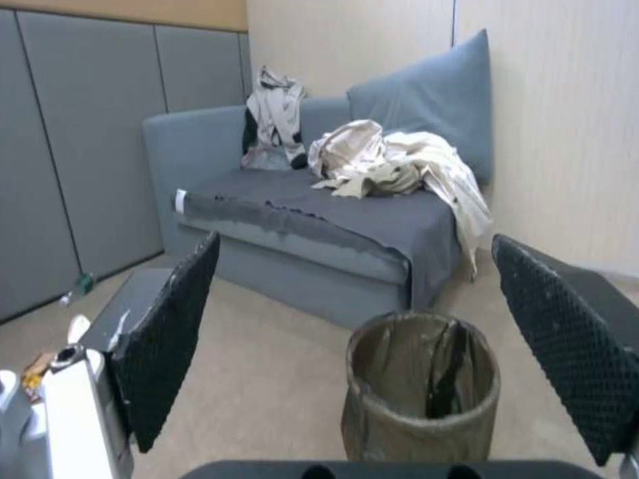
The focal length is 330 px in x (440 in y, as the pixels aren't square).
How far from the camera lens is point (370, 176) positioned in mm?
1257

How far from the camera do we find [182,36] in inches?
73.66

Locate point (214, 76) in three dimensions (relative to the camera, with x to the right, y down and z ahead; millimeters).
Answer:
(-644, -749, 2056)

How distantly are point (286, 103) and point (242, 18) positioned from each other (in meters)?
0.699

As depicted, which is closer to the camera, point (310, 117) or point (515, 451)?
point (515, 451)

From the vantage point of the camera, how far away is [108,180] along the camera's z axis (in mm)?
1665

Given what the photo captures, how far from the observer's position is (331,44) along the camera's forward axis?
1.835 m

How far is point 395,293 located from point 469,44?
830mm

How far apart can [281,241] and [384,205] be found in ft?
1.243

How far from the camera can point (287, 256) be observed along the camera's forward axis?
1.255 m

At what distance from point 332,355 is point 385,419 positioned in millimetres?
582

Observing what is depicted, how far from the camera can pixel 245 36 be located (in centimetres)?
221.3

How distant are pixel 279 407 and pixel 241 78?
179.6 centimetres

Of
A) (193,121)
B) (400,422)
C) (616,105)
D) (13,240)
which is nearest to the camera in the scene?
(400,422)

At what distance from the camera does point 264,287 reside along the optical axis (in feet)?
4.562

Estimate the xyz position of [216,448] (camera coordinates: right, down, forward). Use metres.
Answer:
(-0.248, 0.379, 0.799)

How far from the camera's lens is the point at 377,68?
5.575 ft

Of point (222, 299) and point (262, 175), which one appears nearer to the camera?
point (222, 299)

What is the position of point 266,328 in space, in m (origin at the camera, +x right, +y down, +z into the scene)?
(-0.187, 0.243, 1.201)

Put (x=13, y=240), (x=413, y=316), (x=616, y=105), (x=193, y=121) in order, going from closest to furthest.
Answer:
(x=413, y=316)
(x=616, y=105)
(x=13, y=240)
(x=193, y=121)

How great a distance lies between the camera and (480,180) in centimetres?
142.8

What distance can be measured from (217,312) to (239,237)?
24.2 cm

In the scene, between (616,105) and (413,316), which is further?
(616,105)
